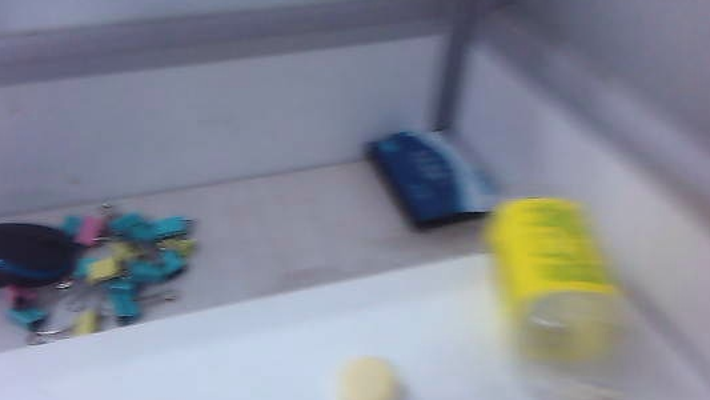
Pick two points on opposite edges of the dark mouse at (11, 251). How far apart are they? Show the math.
Physical size ~ 5.3 cm
Opposite edges: (10, 222), (13, 284)
Apparent size = sqrt((13 - 10)**2 + (284 - 222)**2) = 62 px
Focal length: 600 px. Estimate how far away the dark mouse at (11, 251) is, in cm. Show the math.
Depth = focal length * physical size / apparent size = 600 * 5.3 / 62 = 51.3 cm
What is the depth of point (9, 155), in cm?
53.0
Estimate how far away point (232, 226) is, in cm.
55.3
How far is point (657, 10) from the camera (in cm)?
37.5
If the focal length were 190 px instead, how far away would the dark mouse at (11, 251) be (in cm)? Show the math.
Depth = focal length * physical size / apparent size = 190 * 5.3 / 62 = 16.2 cm
